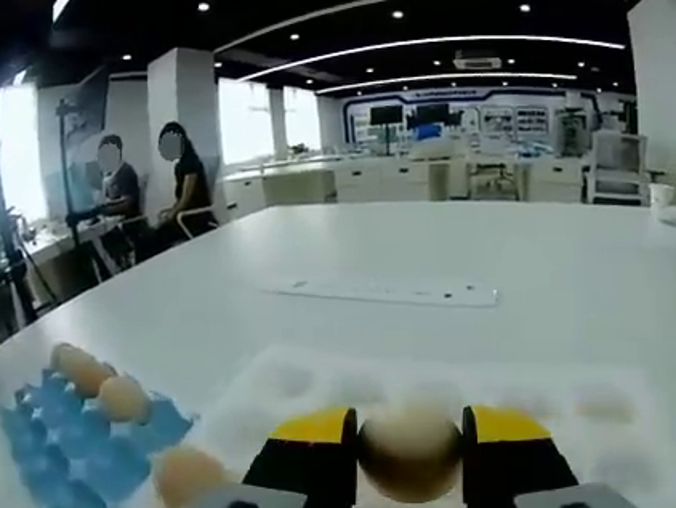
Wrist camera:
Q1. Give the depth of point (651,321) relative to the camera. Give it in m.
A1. Roughly 0.238 metres.

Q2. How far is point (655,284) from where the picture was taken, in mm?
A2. Roughly 297 millimetres.

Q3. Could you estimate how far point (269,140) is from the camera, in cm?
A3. Roughly 633.6 centimetres.

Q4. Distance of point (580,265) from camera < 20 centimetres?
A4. No.

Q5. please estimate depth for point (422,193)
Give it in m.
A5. Roughly 2.562 metres.

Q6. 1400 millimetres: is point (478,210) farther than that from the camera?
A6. No.

